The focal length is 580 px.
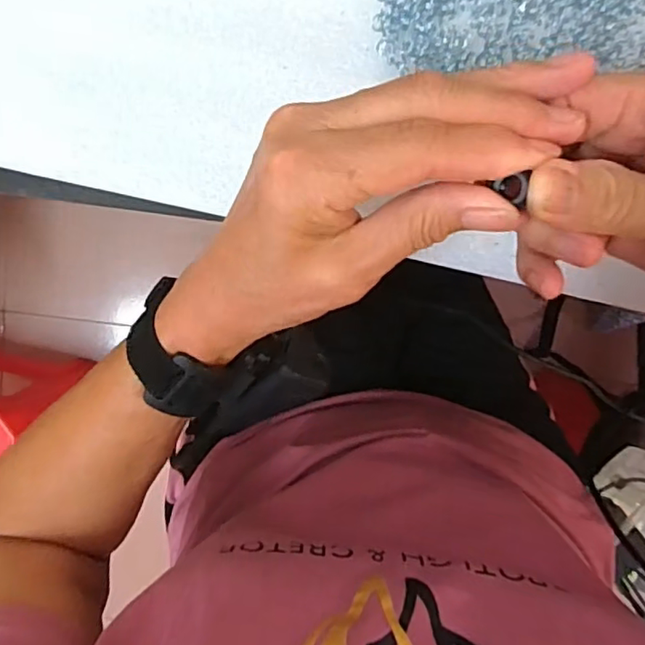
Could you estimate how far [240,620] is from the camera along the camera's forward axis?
0.237 m

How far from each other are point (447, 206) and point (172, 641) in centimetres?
20.2

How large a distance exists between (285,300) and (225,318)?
0.031 metres

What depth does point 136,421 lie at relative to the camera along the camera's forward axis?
27.3 cm

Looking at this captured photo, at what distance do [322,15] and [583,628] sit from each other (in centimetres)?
30.8

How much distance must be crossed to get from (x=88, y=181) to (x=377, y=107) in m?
0.179

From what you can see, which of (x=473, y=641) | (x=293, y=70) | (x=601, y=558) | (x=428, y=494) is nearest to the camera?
(x=473, y=641)

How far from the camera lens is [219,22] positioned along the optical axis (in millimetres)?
292

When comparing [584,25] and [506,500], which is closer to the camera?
[584,25]

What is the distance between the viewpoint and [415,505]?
0.338 meters

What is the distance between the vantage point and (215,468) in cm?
44.9

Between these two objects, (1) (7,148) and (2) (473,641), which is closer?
(2) (473,641)

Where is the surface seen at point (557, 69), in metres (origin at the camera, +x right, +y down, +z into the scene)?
(0.077, -0.083, 0.197)

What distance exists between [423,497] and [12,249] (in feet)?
3.233

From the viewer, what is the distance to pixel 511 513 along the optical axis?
34.9cm

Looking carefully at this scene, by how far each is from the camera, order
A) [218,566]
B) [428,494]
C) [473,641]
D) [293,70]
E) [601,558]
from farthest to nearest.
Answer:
1. [601,558]
2. [428,494]
3. [293,70]
4. [218,566]
5. [473,641]

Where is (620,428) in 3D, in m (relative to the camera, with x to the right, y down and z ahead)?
(0.372, 0.133, 0.745)

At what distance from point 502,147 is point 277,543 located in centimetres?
21.2

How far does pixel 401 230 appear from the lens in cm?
20.2

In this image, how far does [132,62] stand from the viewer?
0.293 metres

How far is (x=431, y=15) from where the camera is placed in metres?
0.286

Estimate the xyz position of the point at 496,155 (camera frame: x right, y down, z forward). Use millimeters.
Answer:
(54, -52, 186)

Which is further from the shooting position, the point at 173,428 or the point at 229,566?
the point at 173,428
